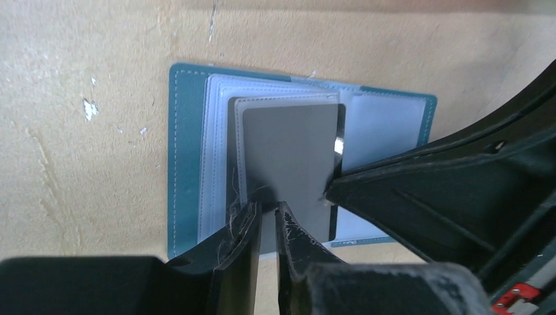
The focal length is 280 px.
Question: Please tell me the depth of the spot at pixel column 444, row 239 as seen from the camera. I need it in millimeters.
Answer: 136

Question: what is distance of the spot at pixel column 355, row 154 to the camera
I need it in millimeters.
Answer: 173

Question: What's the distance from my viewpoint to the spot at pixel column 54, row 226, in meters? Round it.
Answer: 0.13

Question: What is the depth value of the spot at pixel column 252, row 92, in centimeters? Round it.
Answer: 14

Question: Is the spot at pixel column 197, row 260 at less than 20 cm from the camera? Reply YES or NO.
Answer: YES

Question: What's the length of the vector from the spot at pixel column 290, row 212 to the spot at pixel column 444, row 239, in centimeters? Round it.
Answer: 8

